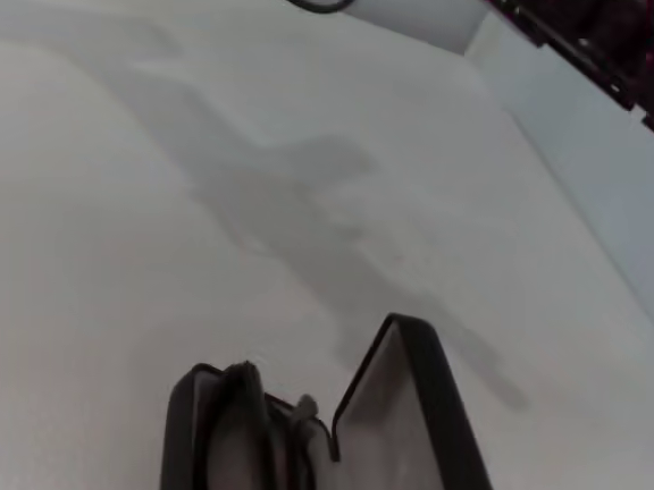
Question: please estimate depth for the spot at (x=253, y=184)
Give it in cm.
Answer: 40.7

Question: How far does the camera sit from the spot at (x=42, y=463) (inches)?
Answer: 9.5

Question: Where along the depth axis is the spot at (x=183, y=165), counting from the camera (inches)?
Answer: 15.4

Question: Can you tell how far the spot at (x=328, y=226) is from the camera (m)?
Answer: 0.409

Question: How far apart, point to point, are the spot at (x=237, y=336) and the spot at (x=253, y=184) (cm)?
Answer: 11.7

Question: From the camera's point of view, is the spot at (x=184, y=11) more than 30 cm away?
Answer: Yep

